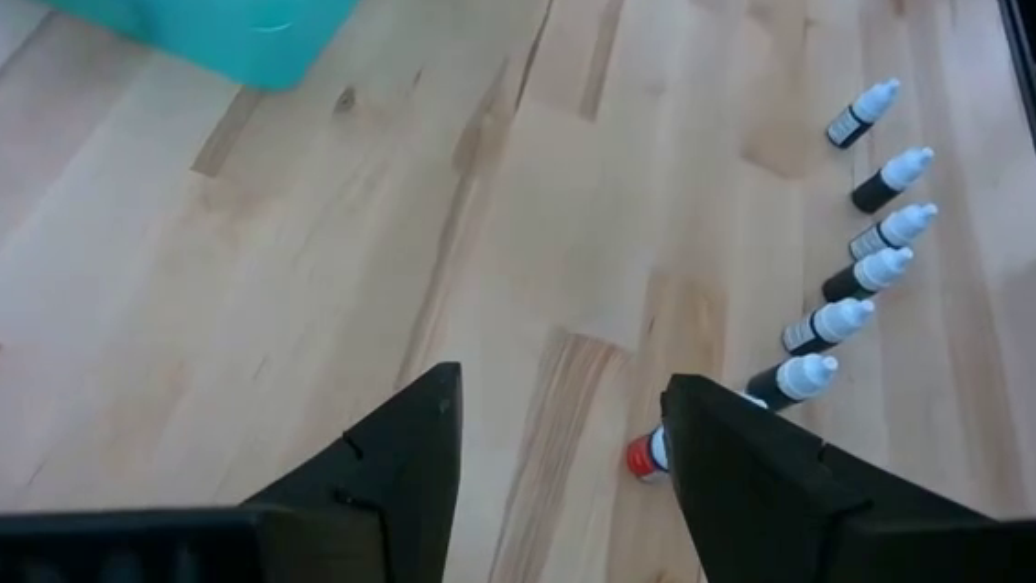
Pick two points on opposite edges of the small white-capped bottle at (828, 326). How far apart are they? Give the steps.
Actual size ≈ 4.4 cm
Opposite edges: (788, 349), (871, 302)
Apparent size = √((871 − 788)² + (349 − 302)²) = 95 px
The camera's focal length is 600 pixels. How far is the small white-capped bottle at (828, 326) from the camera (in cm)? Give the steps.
Distance = focal length × actual size ÷ apparent size = 600 × 4.4 ÷ 95 = 27.8 cm
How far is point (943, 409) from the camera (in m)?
0.304
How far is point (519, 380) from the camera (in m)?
0.256
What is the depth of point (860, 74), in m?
0.411
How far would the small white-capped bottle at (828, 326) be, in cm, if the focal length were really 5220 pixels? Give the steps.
Distance = focal length × actual size ÷ apparent size = 5220 × 4.4 ÷ 95 = 241.8 cm
